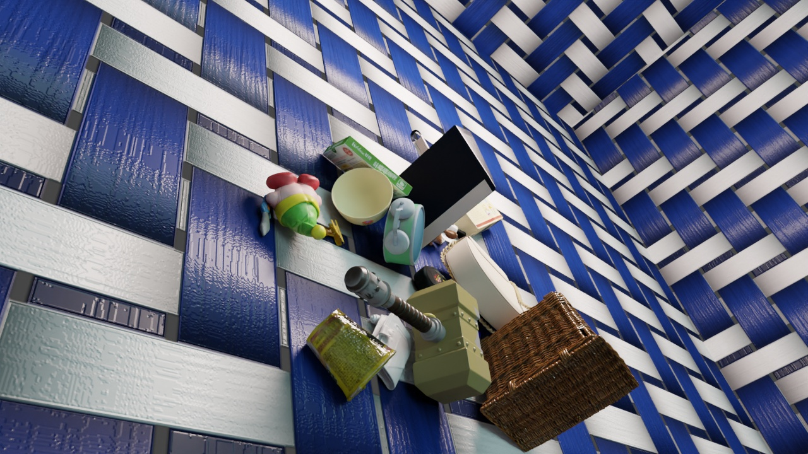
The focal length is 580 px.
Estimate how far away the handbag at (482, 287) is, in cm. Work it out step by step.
Edges: (454, 241), (513, 318)
Actual size ≈ 21.1 cm
Size in the image = √((513 - 454)² + (318 - 241)²) = 97 px
Depth = focal length × actual size / size in the image = 580 × 21.1 / 97 = 126.2 cm
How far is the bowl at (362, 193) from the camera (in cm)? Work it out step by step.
Edges: (331, 196), (393, 196)
Actual size ≈ 12.2 cm
Size in the image = 393 - 331 = 62 px
Depth = focal length × actual size / size in the image = 580 × 12.2 / 62 = 114.1 cm
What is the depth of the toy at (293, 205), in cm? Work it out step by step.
Edges: (259, 231), (327, 231)
Actual size ≈ 11.3 cm
Size in the image = 327 - 259 = 68 px
Depth = focal length × actual size / size in the image = 580 × 11.3 / 68 = 96.4 cm
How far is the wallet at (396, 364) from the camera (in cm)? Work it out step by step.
Edges: (382, 314), (392, 390)
Actual size ≈ 12.6 cm
Size in the image = √((392 - 382)² + (390 - 314)²) = 77 px
Depth = focal length × actual size / size in the image = 580 × 12.6 / 77 = 94.9 cm
